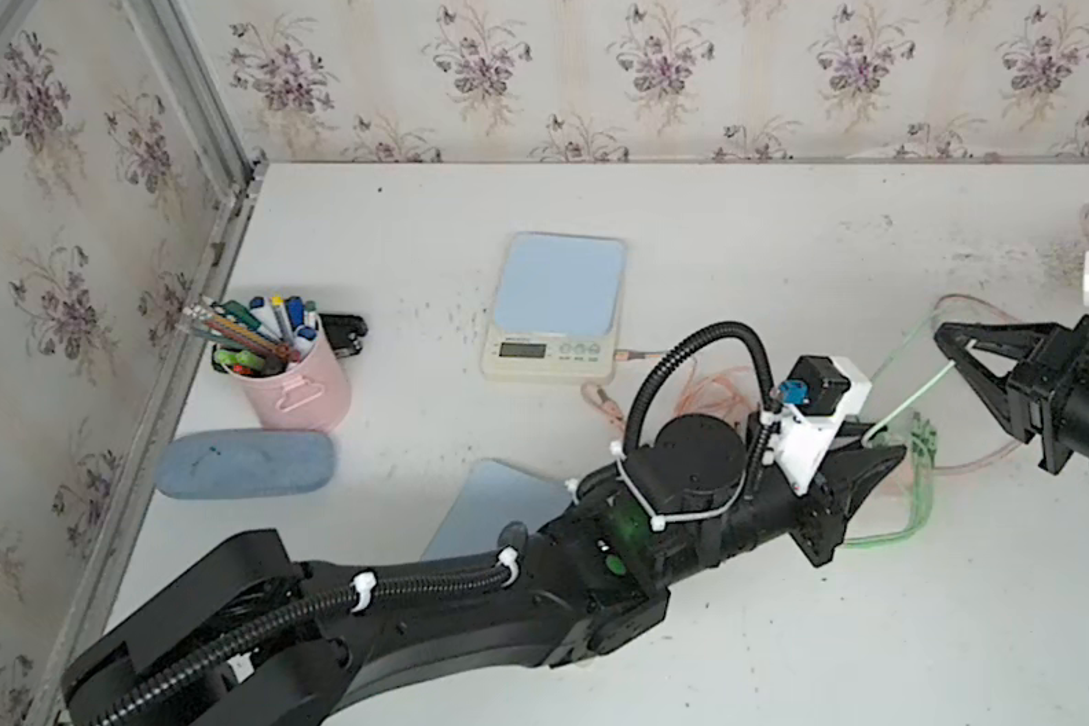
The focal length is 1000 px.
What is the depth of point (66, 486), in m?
0.931
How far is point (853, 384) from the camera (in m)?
0.645
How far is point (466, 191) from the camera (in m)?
1.200
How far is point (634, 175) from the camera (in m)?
1.232
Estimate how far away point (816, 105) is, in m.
1.207
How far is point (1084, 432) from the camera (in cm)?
59.1
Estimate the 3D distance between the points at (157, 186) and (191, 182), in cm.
7.7
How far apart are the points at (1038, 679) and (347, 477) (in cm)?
65.0
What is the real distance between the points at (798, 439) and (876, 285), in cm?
47.3
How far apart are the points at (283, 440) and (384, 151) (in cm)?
42.5
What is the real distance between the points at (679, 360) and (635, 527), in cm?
11.2
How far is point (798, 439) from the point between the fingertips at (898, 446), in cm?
11.8
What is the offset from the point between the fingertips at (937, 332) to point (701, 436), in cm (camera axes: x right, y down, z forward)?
-15.9, 5.9, -6.7
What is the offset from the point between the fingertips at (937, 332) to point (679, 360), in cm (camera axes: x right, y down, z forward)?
-17.2, 0.9, -10.6
